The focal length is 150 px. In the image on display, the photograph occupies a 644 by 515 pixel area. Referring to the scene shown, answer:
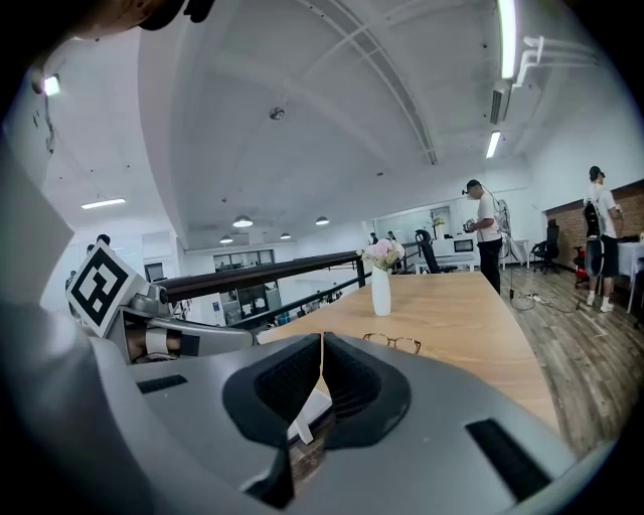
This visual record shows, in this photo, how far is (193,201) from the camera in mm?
3210

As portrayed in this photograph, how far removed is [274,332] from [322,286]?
546.7cm

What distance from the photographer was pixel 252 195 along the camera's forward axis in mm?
3972

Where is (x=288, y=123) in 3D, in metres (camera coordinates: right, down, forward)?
(-0.626, -2.341, 2.096)

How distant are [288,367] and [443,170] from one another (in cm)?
579.7

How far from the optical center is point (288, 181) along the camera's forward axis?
12.648ft

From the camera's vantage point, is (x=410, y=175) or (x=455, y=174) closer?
(x=455, y=174)

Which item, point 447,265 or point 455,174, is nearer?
point 447,265

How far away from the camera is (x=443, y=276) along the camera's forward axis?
2.998ft

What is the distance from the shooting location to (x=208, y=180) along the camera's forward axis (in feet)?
9.082

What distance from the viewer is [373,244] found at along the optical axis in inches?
21.82

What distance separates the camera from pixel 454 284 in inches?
27.66

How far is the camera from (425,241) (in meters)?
1.471

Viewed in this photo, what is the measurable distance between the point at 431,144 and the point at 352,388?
465.6cm

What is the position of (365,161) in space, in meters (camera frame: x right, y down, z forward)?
(1.116, -2.586, 3.610)

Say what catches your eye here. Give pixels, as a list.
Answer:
- glasses (391, 343)

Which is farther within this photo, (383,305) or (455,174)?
(455,174)

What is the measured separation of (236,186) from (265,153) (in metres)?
1.283
